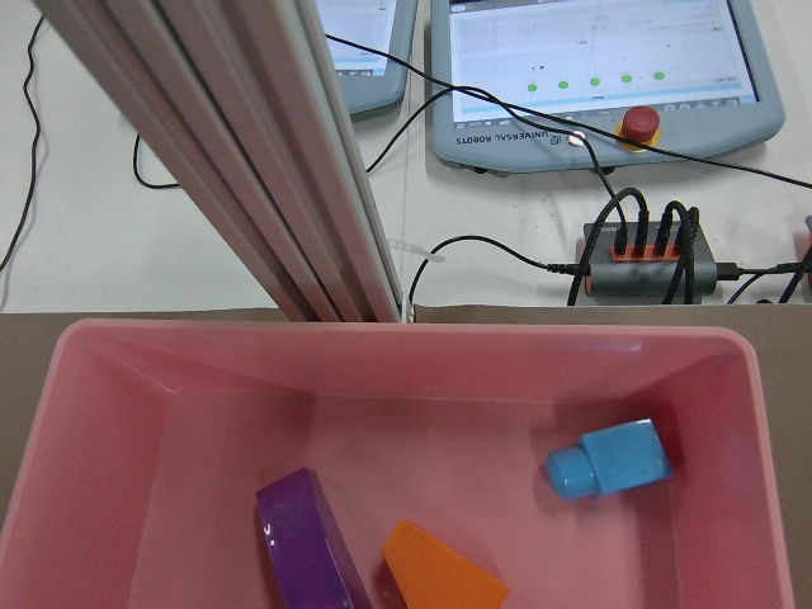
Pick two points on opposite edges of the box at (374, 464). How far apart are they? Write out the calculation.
Actual size ≈ 32.1 cm
Edge pixels: (22, 464), (773, 464)
Size in pixels = 773 − 22 = 751 px
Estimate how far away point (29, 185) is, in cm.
61.6
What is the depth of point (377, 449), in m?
0.35
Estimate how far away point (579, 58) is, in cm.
55.2
